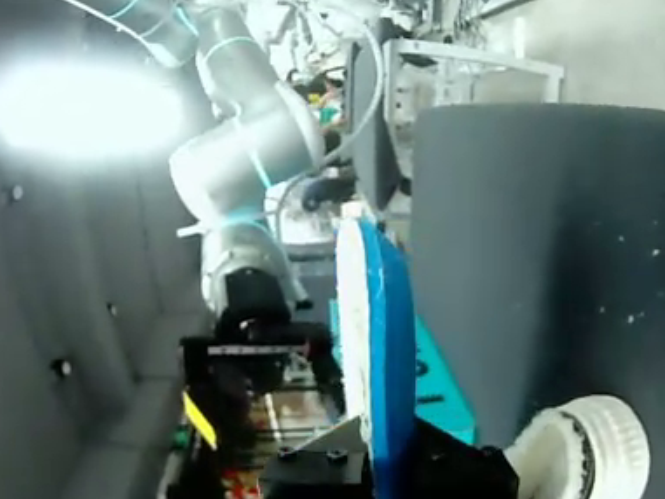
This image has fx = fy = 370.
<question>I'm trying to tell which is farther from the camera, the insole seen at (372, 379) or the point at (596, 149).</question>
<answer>The point at (596, 149).</answer>
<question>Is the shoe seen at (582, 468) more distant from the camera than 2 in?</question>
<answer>Yes.</answer>
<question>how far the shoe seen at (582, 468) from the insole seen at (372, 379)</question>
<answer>13.5 cm.</answer>
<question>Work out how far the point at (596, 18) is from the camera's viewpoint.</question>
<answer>85.2 cm.</answer>
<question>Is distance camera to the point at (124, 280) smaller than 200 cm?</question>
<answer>No.</answer>
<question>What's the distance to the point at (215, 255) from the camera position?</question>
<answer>39.1 cm.</answer>
